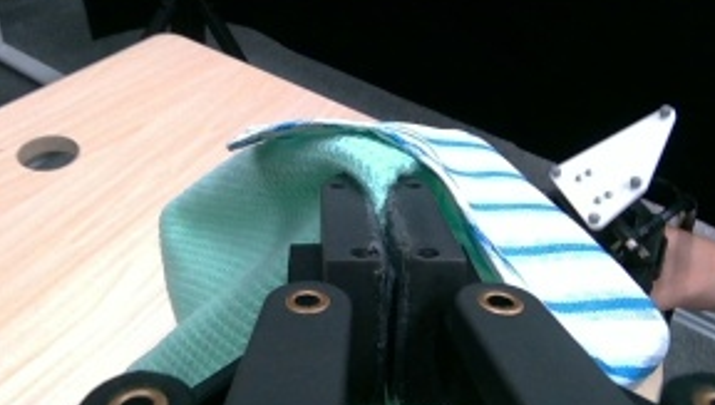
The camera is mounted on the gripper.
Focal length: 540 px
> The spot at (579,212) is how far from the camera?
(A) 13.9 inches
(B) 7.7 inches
A
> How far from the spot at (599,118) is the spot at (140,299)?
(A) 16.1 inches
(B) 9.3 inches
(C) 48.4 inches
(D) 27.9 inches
C
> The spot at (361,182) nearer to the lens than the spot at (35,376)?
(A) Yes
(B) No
A
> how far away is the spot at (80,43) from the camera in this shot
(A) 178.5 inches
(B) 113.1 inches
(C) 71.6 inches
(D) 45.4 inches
C
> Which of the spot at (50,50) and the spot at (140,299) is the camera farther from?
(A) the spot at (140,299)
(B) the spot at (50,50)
B
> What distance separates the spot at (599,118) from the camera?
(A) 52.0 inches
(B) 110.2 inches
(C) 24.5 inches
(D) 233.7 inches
A
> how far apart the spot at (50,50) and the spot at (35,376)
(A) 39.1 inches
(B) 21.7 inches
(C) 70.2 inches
C
